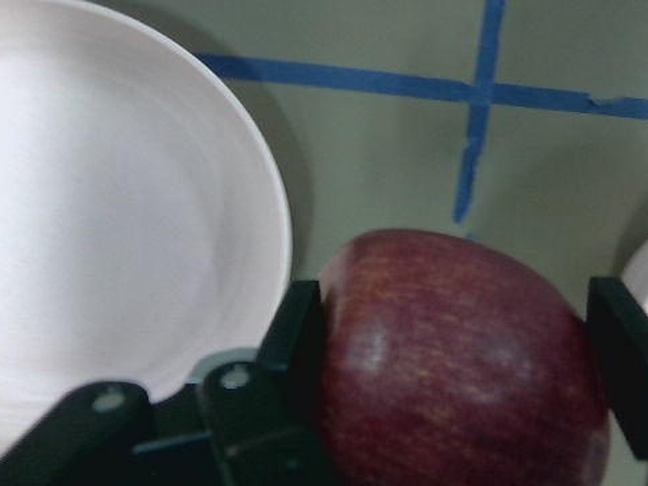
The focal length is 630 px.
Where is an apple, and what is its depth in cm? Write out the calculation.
Position in the image: (461, 374)
Endpoints: (324, 357), (591, 357)
Apparent size = 591 - 324 = 267 px
Physical size ≈ 4.9 cm
Depth = focal length * physical size / apparent size = 630 * 4.9 / 267 = 11.6 cm
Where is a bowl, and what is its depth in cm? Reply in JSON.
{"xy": [128, 232], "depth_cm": 26.9}
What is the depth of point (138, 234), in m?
0.269
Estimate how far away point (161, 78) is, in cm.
24.8
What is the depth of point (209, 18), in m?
0.263
